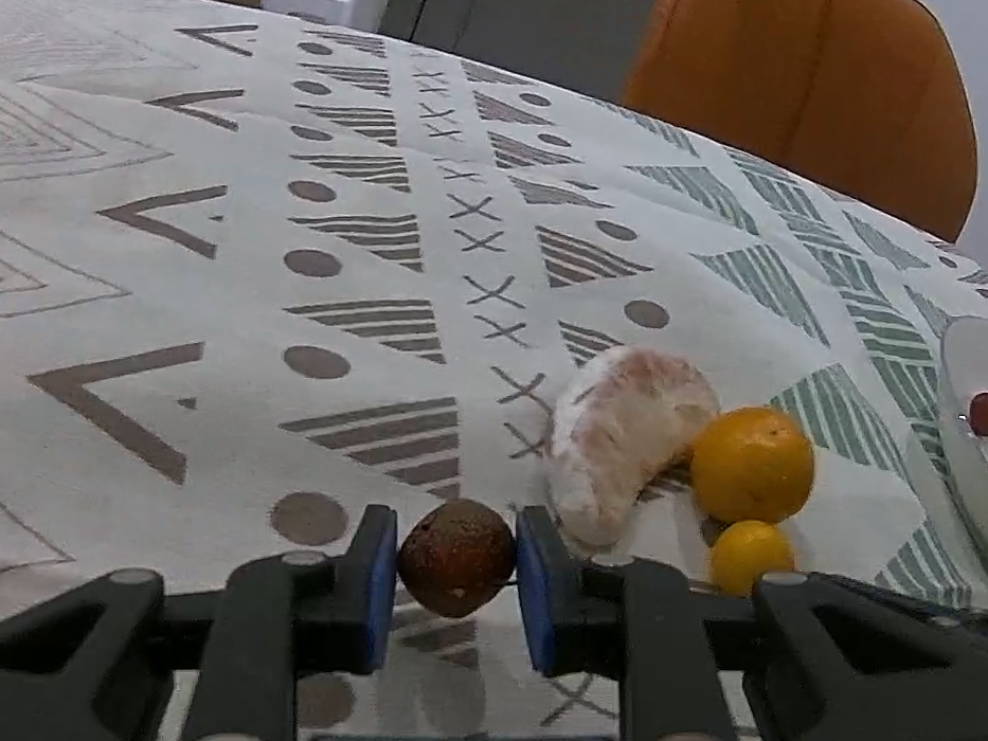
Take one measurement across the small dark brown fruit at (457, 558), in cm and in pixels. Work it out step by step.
Physical size: about 2.2 cm
Edge pixels: (411, 595), (506, 521)
Size in pixels = sqrt((506 - 411)^2 + (595 - 521)^2) = 120 px
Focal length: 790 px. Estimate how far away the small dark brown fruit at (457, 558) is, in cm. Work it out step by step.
Distance = focal length * physical size / size in pixels = 790 * 2.2 / 120 = 14.5 cm
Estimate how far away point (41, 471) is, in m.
0.16
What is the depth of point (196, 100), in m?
0.31
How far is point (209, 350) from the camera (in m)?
0.21
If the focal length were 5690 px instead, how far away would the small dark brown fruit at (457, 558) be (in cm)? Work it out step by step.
Distance = focal length * physical size / size in pixels = 5690 * 2.2 / 120 = 104.3 cm
